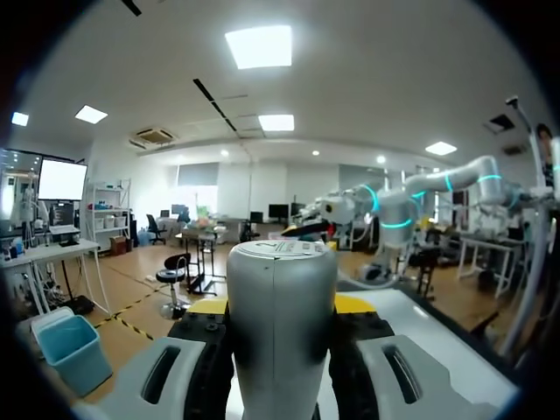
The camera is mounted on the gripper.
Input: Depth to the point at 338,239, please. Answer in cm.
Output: 42.8 centimetres
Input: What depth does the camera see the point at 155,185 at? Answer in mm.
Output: 4425 millimetres
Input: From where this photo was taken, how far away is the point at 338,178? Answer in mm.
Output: 4620 millimetres
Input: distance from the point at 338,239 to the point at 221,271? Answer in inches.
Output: 111.7 inches
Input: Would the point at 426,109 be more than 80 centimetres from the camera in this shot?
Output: yes
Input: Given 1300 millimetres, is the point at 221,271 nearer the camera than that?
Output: no
